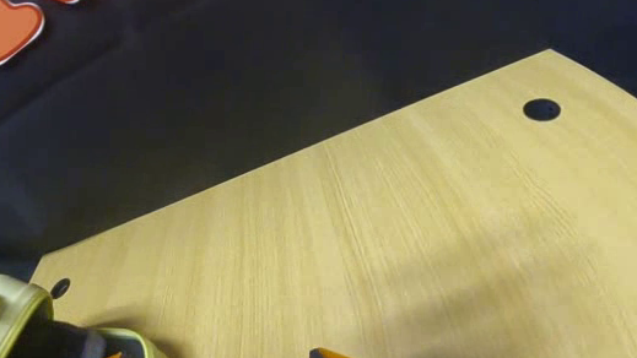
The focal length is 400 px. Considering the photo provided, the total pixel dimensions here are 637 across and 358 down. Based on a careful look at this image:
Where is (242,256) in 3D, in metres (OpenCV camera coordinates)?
(-0.096, 0.115, 0.497)

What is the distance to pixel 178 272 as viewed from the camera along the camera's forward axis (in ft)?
1.681

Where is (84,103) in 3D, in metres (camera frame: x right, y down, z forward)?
(-0.304, -0.119, 0.448)

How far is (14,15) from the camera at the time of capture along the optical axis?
0.327 m

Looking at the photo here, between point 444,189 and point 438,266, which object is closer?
point 438,266

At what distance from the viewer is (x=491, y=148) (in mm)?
492

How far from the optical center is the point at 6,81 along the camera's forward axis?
38.5 centimetres

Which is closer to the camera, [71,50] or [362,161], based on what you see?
[71,50]

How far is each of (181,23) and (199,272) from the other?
1.193 ft

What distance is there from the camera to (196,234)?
0.565 meters

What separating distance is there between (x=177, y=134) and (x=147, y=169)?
0.291 feet

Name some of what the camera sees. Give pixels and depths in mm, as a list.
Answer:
- light wooden table [427,251]: 408 mm

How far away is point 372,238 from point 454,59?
0.324 m

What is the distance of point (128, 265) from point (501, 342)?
53.7 cm

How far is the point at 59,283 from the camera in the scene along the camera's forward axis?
574mm

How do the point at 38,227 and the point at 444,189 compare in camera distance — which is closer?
the point at 444,189

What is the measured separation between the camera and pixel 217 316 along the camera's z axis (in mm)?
426

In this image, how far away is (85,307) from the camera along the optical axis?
0.510 m
